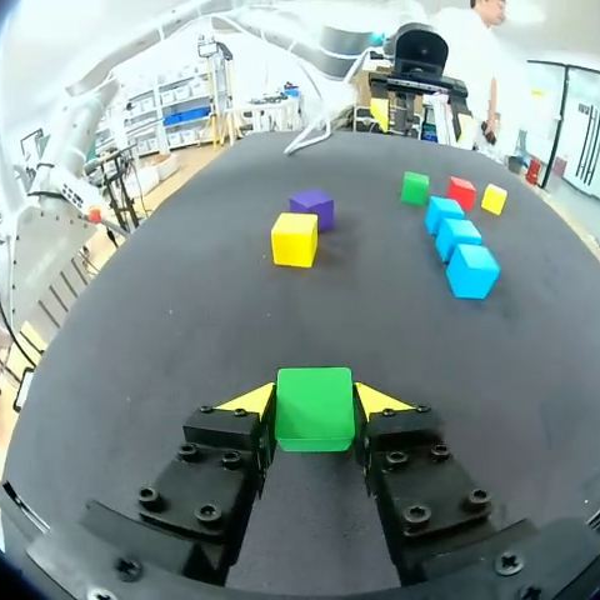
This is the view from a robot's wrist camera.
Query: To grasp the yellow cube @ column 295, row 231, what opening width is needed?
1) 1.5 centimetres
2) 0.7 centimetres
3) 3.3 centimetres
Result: 3
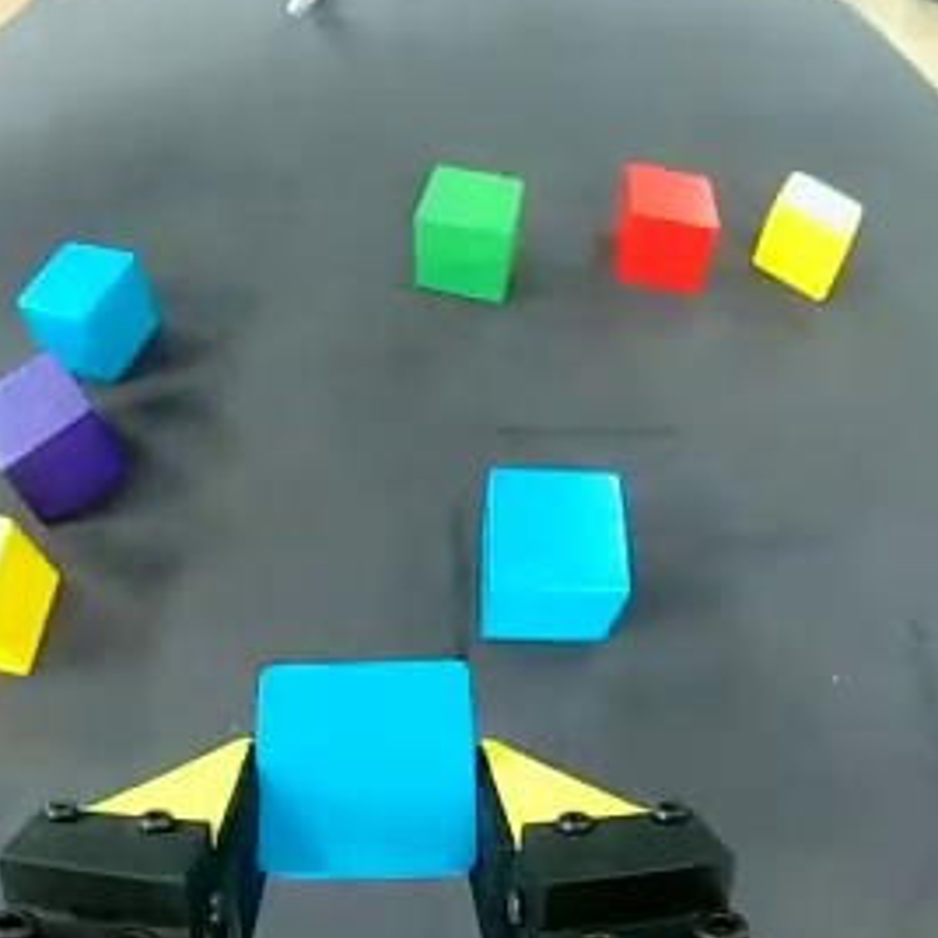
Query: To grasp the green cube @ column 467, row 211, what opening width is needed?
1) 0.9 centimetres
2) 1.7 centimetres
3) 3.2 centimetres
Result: 3
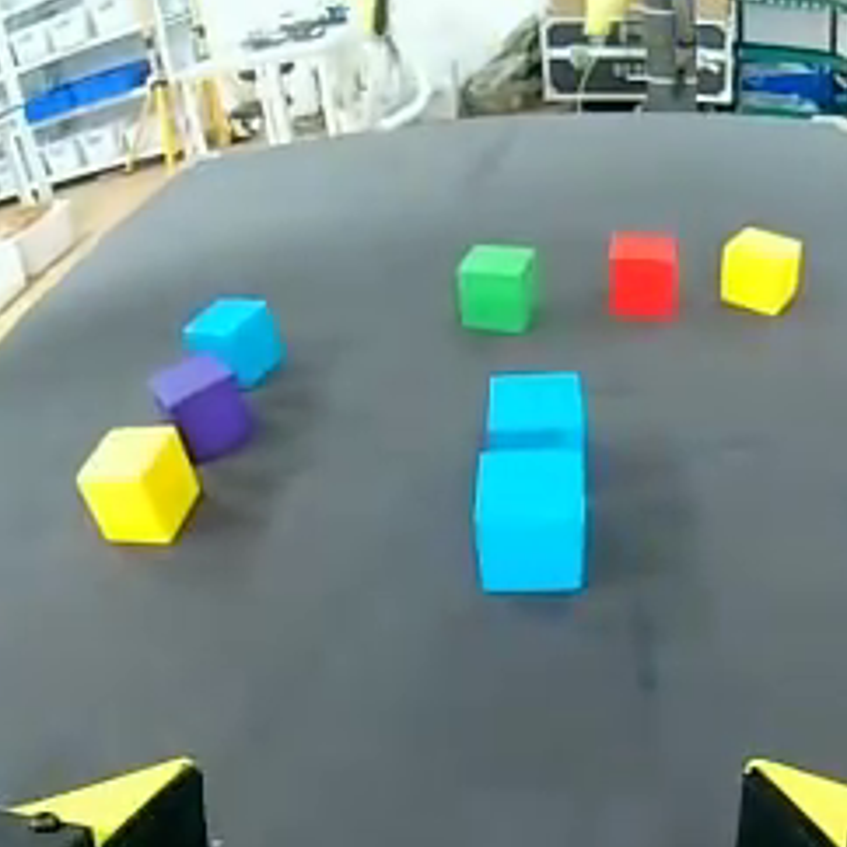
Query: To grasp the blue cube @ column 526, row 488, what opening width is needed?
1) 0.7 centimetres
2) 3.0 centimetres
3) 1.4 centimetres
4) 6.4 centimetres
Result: 2
